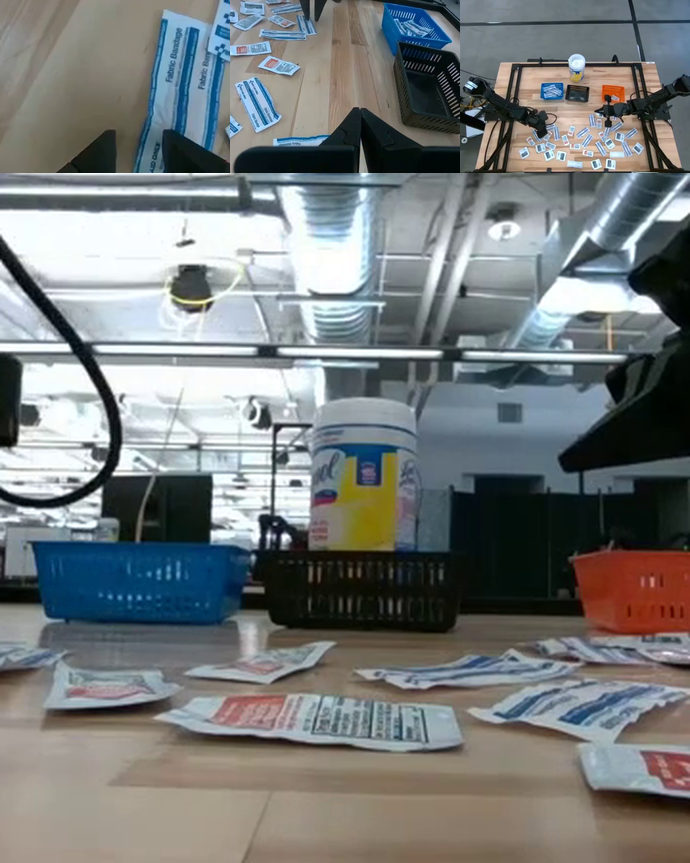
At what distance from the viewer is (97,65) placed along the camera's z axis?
11.0 cm

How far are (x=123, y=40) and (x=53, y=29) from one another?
1.17 inches

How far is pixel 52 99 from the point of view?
0.106 m

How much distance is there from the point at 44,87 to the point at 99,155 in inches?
1.67

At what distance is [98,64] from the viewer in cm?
11.0

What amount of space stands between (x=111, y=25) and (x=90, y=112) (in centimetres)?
3.8

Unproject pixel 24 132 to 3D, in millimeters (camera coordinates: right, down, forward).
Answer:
(-37, 19, 104)

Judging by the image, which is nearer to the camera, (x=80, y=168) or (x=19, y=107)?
(x=80, y=168)

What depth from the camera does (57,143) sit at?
0.106 metres

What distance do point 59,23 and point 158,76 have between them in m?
0.048

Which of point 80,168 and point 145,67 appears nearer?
point 80,168

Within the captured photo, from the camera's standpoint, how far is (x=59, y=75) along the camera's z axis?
107 millimetres

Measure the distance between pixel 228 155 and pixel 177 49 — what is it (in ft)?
0.179

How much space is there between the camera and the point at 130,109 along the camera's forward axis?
111 millimetres

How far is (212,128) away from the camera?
117mm

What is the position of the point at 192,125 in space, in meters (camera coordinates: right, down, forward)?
(0.035, 0.018, 0.116)

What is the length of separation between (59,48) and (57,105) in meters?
0.024

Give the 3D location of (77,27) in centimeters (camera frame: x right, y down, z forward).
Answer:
(-1.6, -2.5, 10.9)

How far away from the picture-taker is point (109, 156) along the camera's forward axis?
81 millimetres

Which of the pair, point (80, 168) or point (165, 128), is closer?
point (80, 168)

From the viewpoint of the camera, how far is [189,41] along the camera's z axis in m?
0.117
